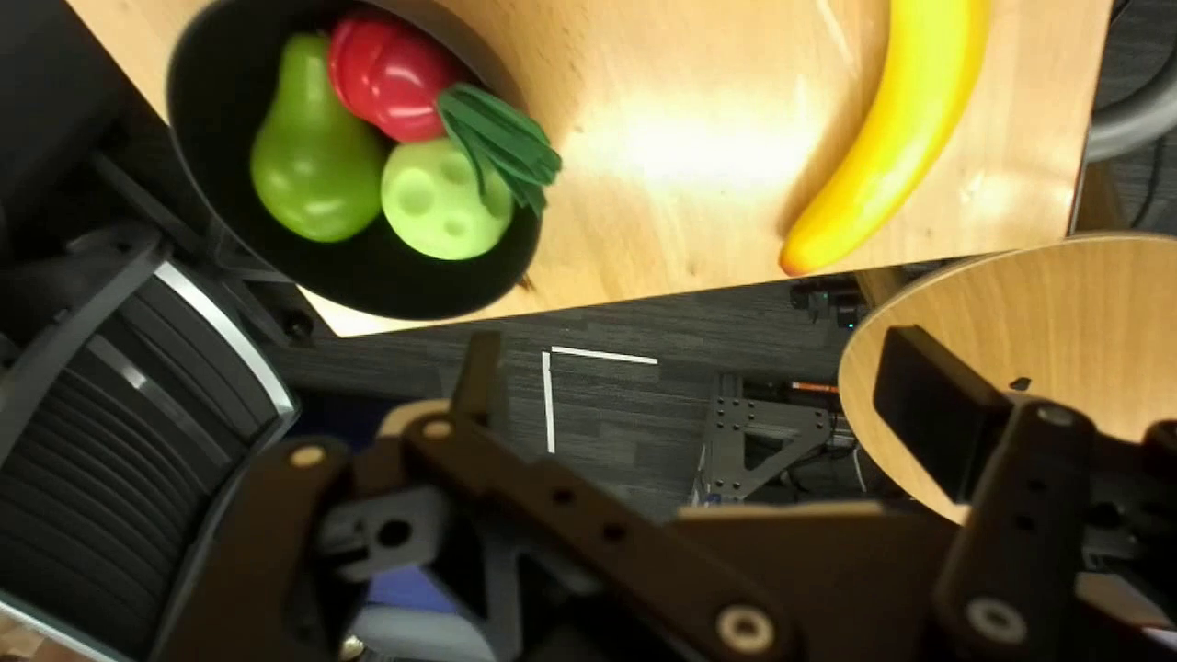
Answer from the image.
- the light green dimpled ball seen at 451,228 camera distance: 31.3 cm
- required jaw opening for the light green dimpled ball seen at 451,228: 6.1 cm
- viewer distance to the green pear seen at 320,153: 31.1 cm
